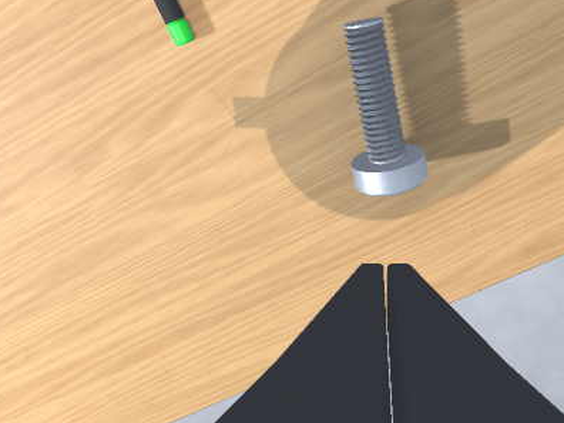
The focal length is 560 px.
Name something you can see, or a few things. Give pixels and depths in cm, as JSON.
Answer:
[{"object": "bolt", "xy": [380, 117], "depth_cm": 20.9}]

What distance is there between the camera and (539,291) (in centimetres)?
122.9

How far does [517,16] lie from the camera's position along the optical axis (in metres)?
0.20

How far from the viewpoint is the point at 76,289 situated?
294 millimetres

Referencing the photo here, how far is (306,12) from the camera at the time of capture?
21.7 cm

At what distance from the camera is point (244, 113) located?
0.24 meters

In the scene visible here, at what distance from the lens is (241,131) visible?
24.3 centimetres

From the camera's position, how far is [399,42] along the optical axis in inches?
8.49

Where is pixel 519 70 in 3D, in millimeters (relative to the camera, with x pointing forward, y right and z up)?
(212, 96, 57)

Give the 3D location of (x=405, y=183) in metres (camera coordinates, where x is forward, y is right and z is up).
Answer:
(0.210, 0.048, 0.011)

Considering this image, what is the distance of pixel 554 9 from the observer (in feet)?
0.66
